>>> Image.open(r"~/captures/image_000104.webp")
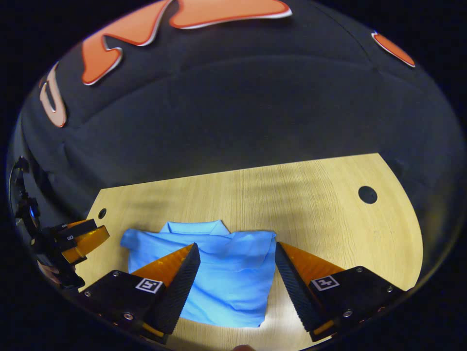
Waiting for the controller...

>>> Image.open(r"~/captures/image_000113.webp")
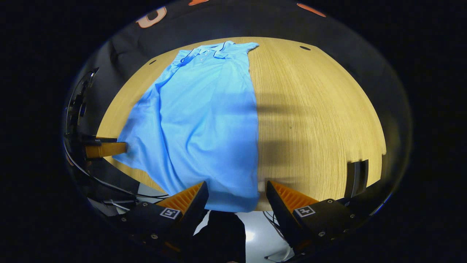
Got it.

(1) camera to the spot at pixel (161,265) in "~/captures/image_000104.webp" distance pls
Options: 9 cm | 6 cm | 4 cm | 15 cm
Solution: 9 cm
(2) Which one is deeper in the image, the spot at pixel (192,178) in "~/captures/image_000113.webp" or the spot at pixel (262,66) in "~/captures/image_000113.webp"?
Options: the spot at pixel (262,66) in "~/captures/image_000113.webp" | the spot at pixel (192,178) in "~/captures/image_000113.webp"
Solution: the spot at pixel (262,66) in "~/captures/image_000113.webp"
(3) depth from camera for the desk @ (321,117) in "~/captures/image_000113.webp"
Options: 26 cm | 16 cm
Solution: 16 cm
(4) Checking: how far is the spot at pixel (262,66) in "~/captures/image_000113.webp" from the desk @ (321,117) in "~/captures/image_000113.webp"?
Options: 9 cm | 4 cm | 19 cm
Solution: 19 cm
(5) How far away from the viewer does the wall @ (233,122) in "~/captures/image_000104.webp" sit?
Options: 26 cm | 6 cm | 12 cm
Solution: 26 cm
